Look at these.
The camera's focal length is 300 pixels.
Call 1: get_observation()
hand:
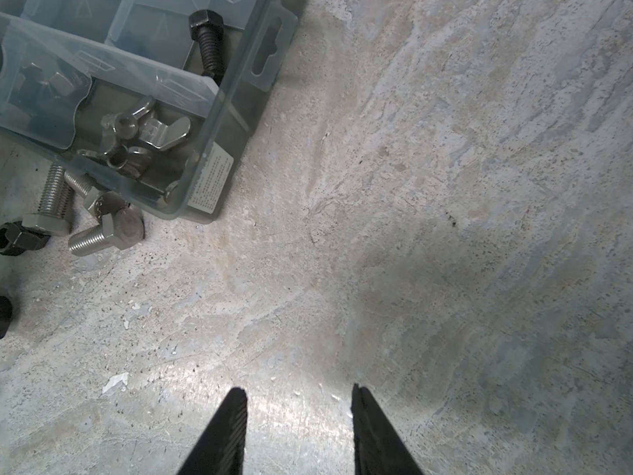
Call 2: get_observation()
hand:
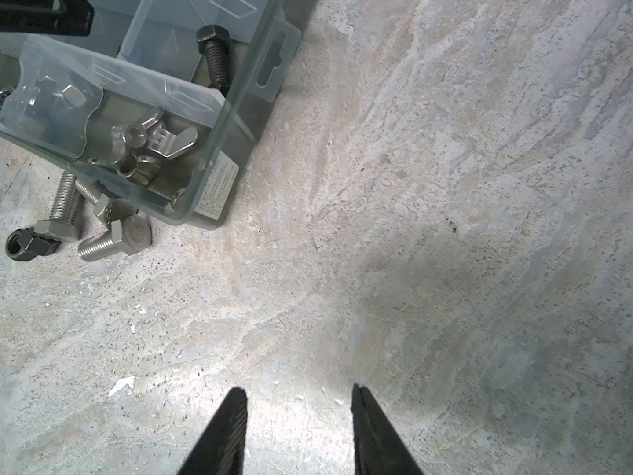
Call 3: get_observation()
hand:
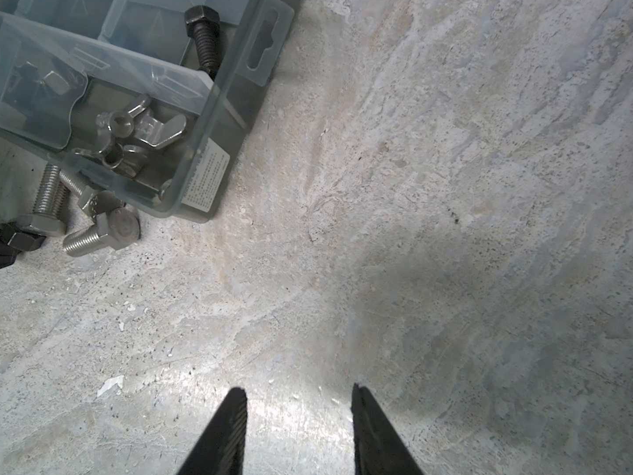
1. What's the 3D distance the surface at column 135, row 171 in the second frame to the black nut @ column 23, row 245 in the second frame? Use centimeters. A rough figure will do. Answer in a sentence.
Measured in 3D, the distance from the surface at column 135, row 171 in the second frame to the black nut @ column 23, row 245 in the second frame is 10 cm.
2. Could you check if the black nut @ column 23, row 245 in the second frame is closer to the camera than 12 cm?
No
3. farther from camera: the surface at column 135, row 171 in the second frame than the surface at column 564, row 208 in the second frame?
Yes
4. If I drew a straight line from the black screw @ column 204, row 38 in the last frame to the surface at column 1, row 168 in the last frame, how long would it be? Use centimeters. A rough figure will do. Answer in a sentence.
distance from the black screw @ column 204, row 38 in the last frame to the surface at column 1, row 168 in the last frame is roughly 20 cm
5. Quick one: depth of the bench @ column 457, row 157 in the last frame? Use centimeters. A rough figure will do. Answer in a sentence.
The depth of the bench @ column 457, row 157 in the last frame is 17 cm.
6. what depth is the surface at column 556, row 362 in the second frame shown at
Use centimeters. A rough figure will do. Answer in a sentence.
Looking through the camera, the surface at column 556, row 362 in the second frame shown is about 15 cm away.
